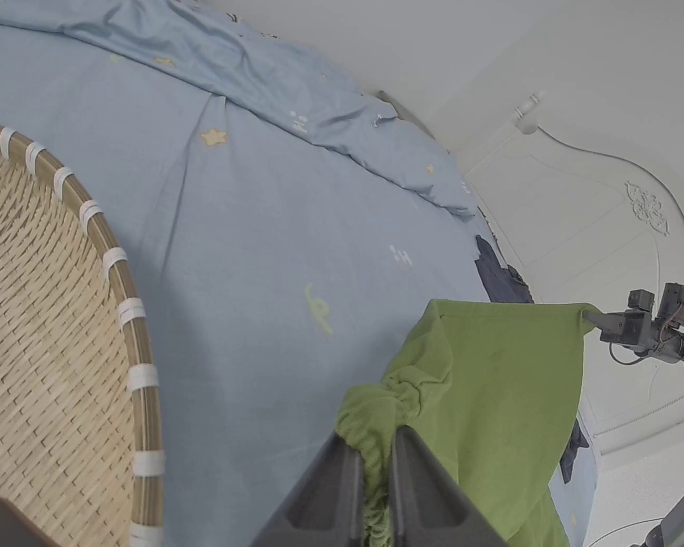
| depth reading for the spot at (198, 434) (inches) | 5.4 |
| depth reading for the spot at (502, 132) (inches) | 41.5 |
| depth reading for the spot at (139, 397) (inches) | 3.2 |
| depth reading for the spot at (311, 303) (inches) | 10.0 |
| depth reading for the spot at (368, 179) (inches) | 19.7 |
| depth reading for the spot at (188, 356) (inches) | 6.4 |
